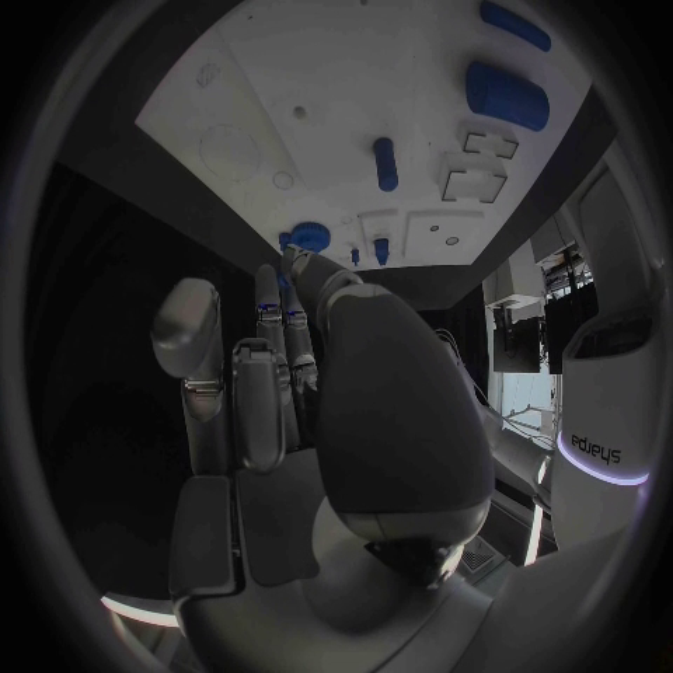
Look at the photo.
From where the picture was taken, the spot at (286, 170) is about 0.16 m away.
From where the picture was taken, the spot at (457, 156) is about 0.12 m away.
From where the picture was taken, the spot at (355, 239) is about 0.28 m away.
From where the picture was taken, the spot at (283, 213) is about 0.22 m away.
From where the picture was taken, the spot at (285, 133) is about 0.11 m away.
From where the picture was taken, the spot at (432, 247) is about 0.28 m away.
